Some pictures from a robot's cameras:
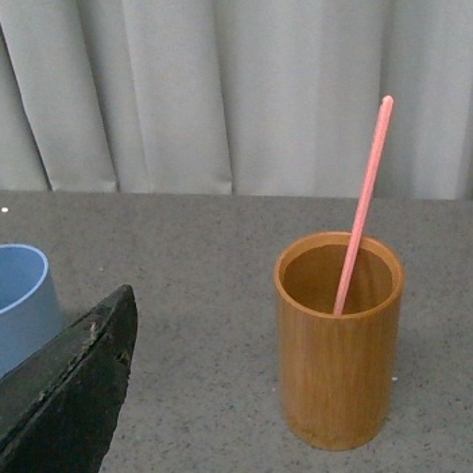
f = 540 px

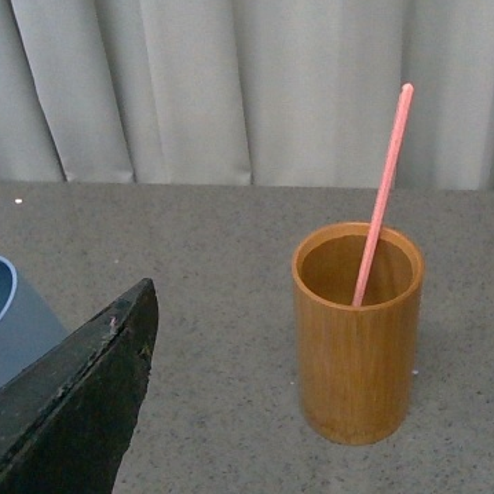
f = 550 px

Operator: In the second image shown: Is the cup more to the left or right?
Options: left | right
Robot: right
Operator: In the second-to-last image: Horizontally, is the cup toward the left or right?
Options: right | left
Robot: right
